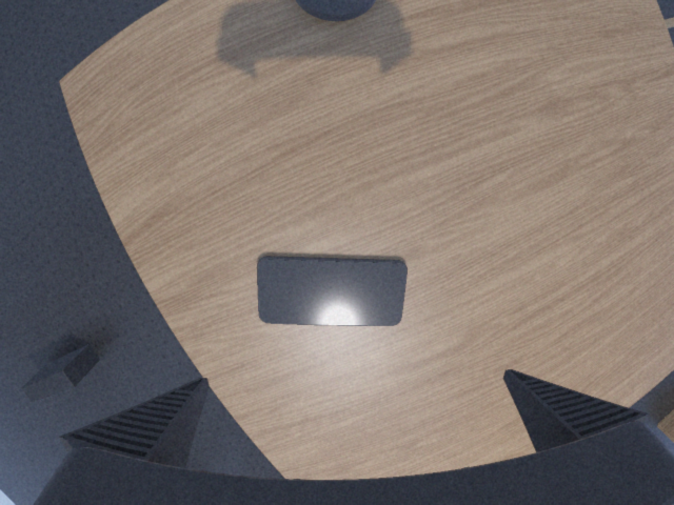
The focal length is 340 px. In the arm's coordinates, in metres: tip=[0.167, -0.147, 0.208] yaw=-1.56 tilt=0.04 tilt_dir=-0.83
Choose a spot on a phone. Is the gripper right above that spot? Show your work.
Phone: pixel (331, 290)
Spot straight below the gripper: (334, 231)
Gap right in the picture: about -0.004 m
Gap up in the picture: about -0.061 m
Picture right, in the arm's axes = (cos(yaw), sin(yaw)) = (cos(-1.56), sin(-1.56)) = (0.011, -1.000)
Picture up, in the arm's axes = (-sin(yaw), cos(yaw)) = (1.000, 0.011)
Move = gap right * picture right + gap up * picture up = -0.004 * (0.011, -1.000) + (-0.061) * (1.000, 0.011) = (-0.061, 0.003) m
Goal = tip + move = (0.167, -0.147) + (-0.061, 0.003) = (0.106, -0.144) m
Distance to move = sqrt((-0.061)^2 + 0.003^2) = 0.061 m
Lined up (within 0.02 m)? 0.061 >= 0.02, so no
